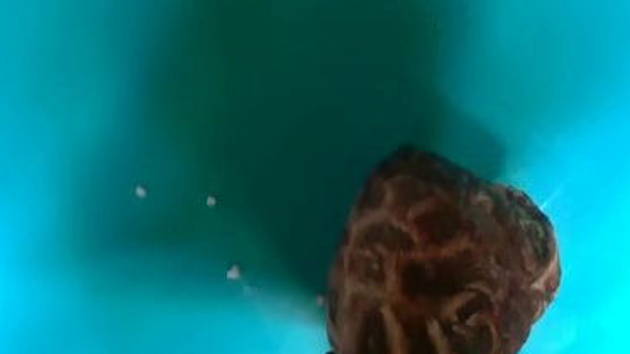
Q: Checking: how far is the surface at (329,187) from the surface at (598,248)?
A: Approximately 2.0 inches.
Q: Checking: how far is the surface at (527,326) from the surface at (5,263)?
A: Approximately 3.5 inches.
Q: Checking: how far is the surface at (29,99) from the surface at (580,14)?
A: Approximately 3.4 inches.
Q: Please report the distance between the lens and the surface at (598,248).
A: Approximately 3.8 inches.
